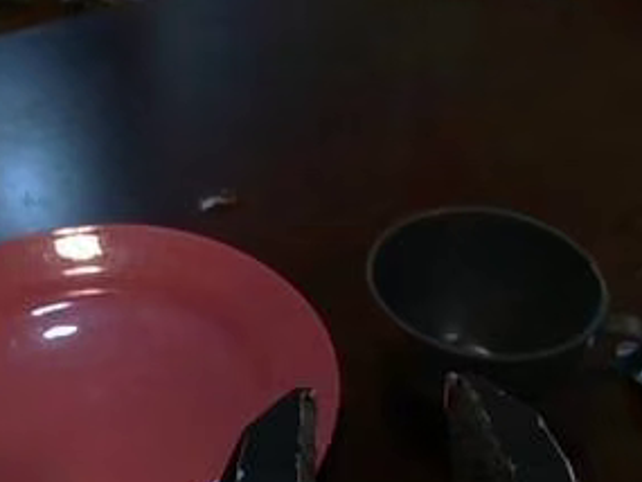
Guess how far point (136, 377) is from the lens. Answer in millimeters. 384
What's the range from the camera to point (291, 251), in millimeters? 462
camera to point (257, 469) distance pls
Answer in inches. 3.4
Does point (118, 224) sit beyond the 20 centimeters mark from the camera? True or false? true
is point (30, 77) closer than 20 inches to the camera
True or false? false
